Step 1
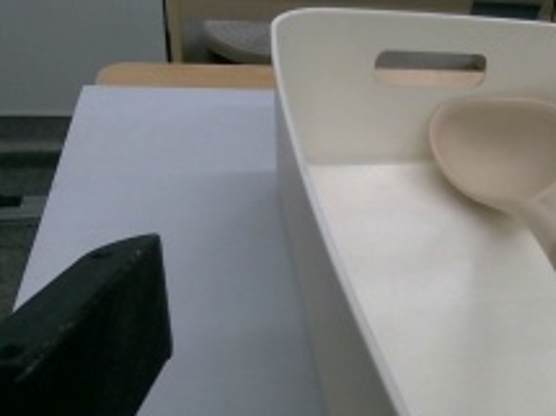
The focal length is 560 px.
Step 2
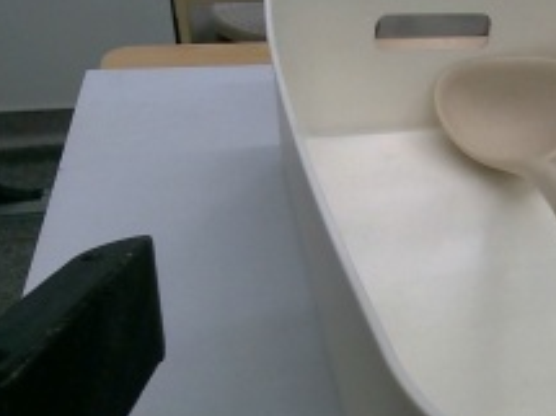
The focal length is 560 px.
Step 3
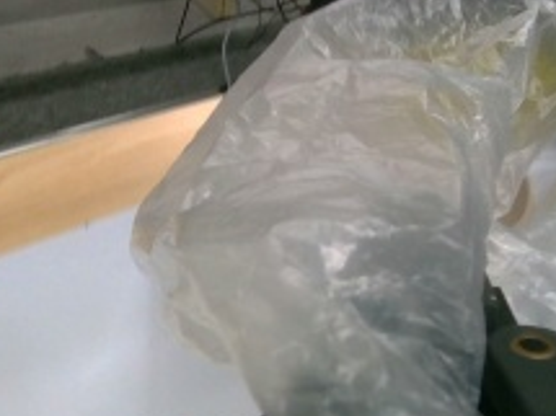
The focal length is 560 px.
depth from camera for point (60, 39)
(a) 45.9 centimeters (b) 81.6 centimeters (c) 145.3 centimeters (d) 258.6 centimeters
c
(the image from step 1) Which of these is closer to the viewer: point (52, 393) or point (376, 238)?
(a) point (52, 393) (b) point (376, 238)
a
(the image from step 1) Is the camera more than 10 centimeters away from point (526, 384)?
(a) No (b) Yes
b
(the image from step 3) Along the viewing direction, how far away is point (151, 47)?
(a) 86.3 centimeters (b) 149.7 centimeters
b
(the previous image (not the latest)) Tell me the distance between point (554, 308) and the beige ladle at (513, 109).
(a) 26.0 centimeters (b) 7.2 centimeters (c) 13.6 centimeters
c
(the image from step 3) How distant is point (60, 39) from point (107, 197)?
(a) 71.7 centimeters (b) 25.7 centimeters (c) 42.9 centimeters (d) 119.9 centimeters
d
